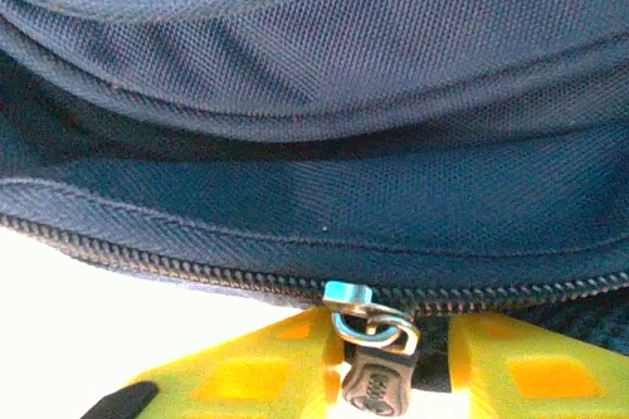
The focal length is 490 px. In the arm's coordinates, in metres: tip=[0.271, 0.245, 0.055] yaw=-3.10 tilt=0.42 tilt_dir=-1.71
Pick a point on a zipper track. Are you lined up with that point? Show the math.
Zipper track: pixel (170, 263)
Going straight down, the gripper lands at: (395, 330)
Offset right in the image ≈ -0.035 m
Offset up in the image ≈ 0.018 m
Image right, in the arm's axes = (cos(yaw), sin(yaw)) = (cos(-3.10), sin(-3.10)) = (-0.999, -0.042)
Image up, in the arm's axes = (-sin(yaw), cos(yaw)) = (0.042, -0.999)
Move = offset right · image right + offset up · image up = -0.035 · (-0.999, -0.042) + 0.018 · (0.042, -0.999) = (0.036, -0.017) m
Goal = tip + move = (0.271, 0.245) + (0.036, -0.017) = (0.307, 0.228) m
Length of the move = √(0.036² + (-0.017)²) = 0.040 m
Lined up (within 0.02 m)? 0.040 ≥ 0.02, so no
